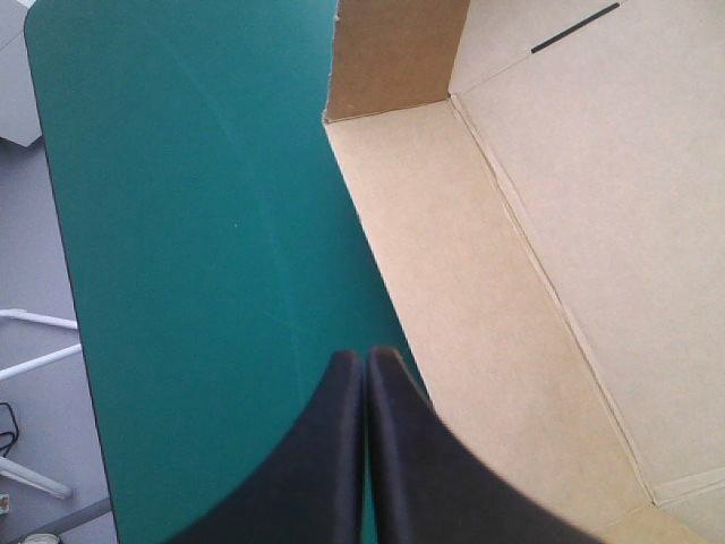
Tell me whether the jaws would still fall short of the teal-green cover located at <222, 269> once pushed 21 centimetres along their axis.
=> Yes.
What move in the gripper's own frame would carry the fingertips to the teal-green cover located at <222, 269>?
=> Left: 10.8 centimetres; down: 10.7 centimetres; forward: 31.4 centimetres.
